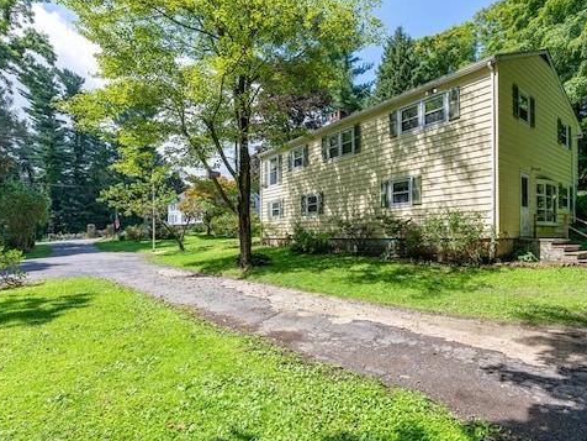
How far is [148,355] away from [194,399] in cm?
160

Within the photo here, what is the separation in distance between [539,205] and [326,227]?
8.98 meters

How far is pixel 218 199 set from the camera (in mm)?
28214

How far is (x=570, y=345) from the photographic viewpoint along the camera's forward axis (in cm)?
433

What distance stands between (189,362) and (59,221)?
56.1 metres

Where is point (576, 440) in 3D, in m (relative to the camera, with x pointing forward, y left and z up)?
(2.42, -2.20, -1.70)

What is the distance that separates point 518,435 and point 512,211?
9715 millimetres

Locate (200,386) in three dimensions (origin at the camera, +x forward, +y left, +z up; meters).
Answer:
(3.71, 0.98, -1.77)

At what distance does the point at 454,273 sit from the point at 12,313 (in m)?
10.5

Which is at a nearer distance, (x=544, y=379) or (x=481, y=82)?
(x=544, y=379)

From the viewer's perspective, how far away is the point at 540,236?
11514mm

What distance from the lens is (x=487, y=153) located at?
10013 mm

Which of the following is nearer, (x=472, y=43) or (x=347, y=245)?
(x=347, y=245)

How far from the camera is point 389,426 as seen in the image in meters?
2.73

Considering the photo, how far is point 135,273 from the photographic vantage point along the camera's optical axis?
42.5 feet

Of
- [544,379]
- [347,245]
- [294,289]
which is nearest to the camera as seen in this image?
[544,379]

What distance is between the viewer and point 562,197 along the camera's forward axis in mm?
13677

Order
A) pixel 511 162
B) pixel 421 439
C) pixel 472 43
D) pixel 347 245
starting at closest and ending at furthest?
pixel 421 439, pixel 511 162, pixel 347 245, pixel 472 43

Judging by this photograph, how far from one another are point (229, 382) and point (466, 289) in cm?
604

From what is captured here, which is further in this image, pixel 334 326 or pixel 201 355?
pixel 334 326

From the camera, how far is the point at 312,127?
28.8 m

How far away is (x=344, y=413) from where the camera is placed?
3.00 m

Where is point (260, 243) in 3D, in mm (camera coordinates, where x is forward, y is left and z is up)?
(21859, 2010, -1510)
